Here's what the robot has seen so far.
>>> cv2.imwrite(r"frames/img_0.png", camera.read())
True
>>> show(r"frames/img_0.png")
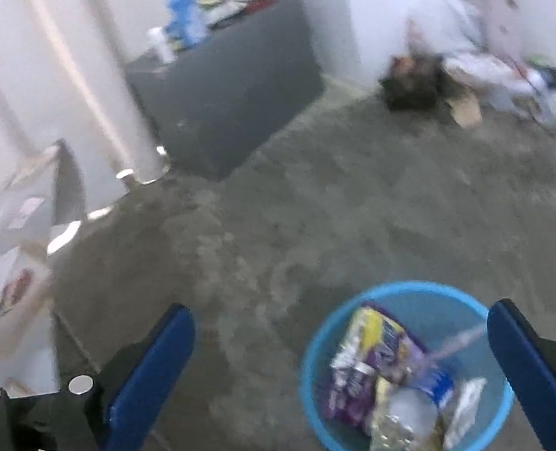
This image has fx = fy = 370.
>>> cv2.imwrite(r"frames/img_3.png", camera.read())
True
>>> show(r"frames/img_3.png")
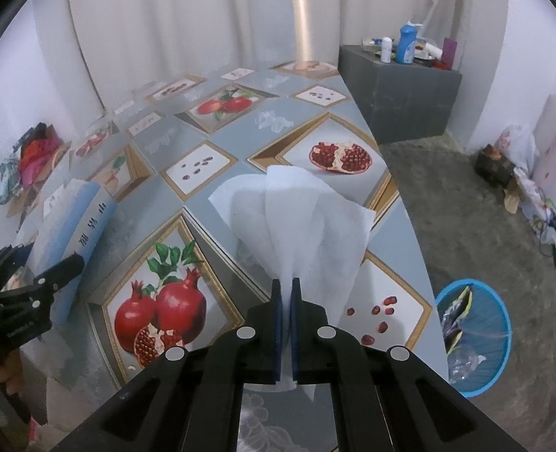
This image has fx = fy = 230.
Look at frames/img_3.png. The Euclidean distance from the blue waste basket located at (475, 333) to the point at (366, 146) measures 17.6 in.
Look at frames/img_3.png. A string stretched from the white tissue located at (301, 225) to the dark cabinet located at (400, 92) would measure 36.2 in.
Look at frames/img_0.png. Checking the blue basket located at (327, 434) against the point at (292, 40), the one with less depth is the blue basket located at (327, 434).
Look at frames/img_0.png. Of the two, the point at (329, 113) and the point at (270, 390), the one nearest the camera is the point at (270, 390).
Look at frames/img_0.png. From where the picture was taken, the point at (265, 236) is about 34.9 in away.
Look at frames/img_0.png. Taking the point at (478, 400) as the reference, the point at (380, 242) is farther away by 16.0 in.
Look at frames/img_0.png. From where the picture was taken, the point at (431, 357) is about 15.3 in away.
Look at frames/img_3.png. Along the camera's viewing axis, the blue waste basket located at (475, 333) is 12.2 in out.
